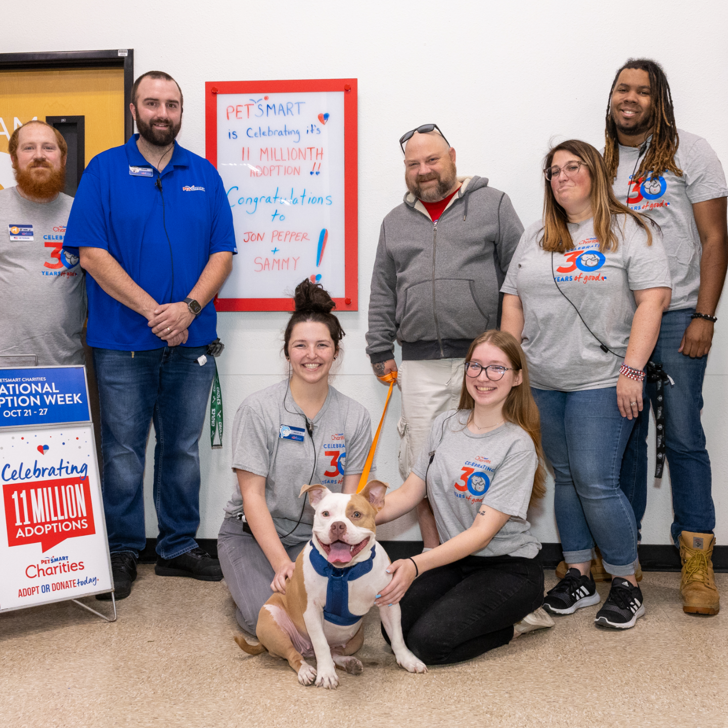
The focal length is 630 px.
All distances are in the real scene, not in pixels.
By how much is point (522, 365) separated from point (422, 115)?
128cm

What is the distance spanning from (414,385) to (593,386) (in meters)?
0.65

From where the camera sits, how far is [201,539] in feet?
9.19

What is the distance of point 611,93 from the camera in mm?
2340

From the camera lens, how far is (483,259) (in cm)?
236

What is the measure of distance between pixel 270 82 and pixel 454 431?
1.68m

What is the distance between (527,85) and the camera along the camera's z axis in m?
2.62

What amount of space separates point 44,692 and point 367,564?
920 mm

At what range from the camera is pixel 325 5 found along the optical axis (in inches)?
104

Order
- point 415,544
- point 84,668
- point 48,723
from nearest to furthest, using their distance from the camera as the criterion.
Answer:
point 48,723, point 84,668, point 415,544

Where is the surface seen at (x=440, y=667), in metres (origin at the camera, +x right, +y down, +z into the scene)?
(0.21, 0.85, 1.78)

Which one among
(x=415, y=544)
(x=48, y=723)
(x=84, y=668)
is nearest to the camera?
(x=48, y=723)

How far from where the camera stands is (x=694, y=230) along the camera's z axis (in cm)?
228

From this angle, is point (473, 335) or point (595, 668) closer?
point (595, 668)

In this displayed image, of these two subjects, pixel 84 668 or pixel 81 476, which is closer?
pixel 84 668

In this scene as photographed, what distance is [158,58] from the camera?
8.83ft

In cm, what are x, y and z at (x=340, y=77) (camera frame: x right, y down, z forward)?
(-10, -120, 265)

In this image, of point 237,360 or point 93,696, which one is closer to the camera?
point 93,696

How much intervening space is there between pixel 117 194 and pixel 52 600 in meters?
1.44

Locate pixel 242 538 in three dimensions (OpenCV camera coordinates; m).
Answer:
(-0.40, 0.58, 2.09)

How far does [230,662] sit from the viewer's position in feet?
6.00

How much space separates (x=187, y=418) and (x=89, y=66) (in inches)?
62.4

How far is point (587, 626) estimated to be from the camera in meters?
2.04
